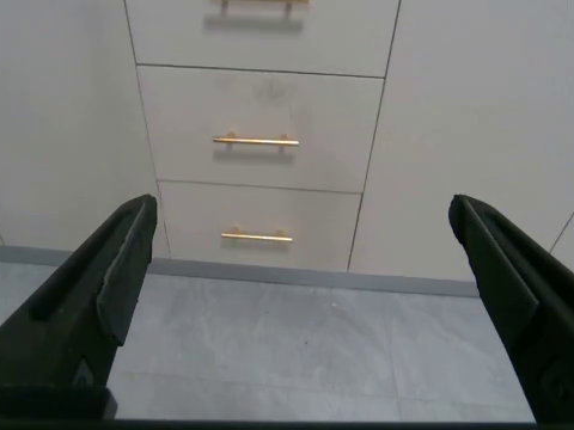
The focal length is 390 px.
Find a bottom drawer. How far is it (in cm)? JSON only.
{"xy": [274, 214], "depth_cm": 83.1}
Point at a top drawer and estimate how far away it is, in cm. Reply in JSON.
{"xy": [324, 36], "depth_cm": 59.9}
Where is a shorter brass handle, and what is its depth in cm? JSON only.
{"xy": [234, 233], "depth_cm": 87.5}
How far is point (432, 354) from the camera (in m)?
0.880
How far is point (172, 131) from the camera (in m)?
0.724
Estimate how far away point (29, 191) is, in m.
0.861
